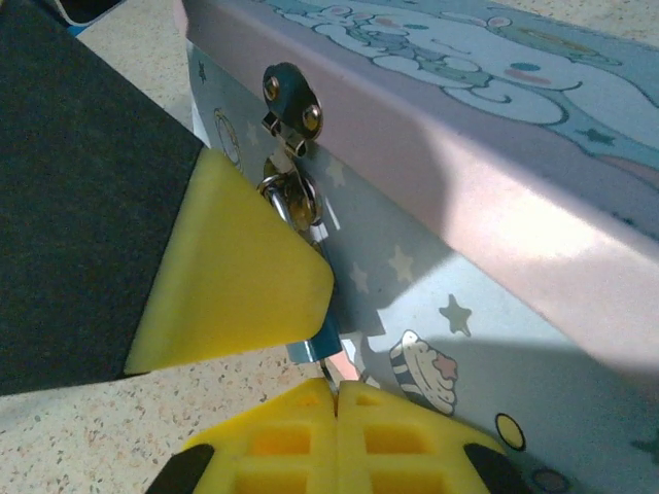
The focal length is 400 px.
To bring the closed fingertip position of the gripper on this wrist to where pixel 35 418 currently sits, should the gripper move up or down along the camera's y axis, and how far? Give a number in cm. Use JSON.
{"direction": "down", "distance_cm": 5.0}

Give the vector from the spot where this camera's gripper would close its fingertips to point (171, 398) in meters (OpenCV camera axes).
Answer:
(-0.075, 0.034, 0.092)

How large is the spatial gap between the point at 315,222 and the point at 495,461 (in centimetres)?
5.8

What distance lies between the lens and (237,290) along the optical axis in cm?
6.4

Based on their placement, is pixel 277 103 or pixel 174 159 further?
pixel 277 103

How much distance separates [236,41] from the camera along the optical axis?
9.3 cm

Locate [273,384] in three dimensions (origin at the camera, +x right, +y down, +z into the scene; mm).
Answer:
(-25, 58, 175)

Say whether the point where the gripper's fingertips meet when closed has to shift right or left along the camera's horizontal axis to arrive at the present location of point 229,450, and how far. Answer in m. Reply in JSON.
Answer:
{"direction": "left", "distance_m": 0.017}

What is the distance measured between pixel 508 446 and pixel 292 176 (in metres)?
0.07

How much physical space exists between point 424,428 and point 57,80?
76 millimetres

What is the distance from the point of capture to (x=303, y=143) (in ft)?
0.29

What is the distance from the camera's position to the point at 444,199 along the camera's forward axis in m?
0.06

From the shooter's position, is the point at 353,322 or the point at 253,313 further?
the point at 353,322

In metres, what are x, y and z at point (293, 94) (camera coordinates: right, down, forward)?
(-0.007, -0.031, 0.078)

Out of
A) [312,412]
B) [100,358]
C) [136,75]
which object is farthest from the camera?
[136,75]

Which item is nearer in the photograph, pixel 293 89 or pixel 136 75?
pixel 293 89

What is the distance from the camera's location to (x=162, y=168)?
5.7 centimetres

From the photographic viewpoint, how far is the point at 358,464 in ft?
0.19

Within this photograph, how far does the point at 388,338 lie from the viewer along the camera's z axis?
8.5 cm

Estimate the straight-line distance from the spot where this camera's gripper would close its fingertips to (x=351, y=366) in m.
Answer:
0.01

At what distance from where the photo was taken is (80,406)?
7.76 inches

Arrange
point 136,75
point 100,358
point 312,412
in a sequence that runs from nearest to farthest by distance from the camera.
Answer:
point 100,358, point 312,412, point 136,75

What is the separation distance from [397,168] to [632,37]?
0.820 feet

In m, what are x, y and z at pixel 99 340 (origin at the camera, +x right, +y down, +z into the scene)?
(-0.030, 0.012, 0.052)

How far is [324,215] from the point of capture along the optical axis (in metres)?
0.09

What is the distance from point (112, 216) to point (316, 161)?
0.05 meters

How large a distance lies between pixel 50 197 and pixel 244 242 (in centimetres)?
2.6
